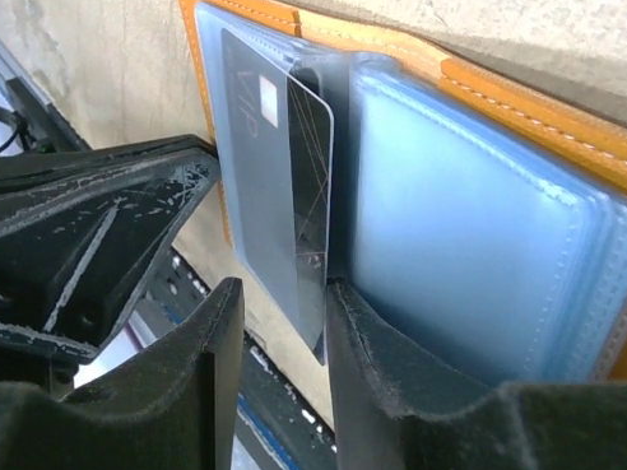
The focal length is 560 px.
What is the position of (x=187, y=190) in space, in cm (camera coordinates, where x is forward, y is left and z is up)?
(18.4, 4.2, 1.5)

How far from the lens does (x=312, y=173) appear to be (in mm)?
128

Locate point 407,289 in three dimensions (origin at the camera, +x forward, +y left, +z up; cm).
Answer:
(11.9, -2.0, -1.2)

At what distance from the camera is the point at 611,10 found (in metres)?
0.079

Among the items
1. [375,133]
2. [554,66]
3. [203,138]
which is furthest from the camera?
[203,138]

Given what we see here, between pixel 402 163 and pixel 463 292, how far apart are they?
27 millimetres

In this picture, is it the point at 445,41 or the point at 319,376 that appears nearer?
the point at 445,41

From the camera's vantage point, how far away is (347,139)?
0.392 ft

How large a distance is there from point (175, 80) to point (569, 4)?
5.90 inches

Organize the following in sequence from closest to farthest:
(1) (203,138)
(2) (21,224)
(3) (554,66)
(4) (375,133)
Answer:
(3) (554,66) → (4) (375,133) → (2) (21,224) → (1) (203,138)

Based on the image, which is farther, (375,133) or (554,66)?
(375,133)

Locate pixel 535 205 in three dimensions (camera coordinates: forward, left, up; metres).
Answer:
(0.085, -0.033, 0.004)

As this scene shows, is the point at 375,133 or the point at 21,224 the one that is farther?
the point at 21,224

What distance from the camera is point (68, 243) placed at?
0.578ft

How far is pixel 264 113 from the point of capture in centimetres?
13.8

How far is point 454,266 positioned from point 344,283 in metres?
0.036

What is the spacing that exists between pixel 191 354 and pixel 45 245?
0.107 meters

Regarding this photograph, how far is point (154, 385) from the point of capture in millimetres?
76

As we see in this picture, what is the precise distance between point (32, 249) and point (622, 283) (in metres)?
0.162

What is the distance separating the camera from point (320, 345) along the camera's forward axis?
0.164 m

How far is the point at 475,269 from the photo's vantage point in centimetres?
10.0

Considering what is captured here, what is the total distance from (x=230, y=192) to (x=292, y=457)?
6.52 inches

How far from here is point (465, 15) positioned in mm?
98
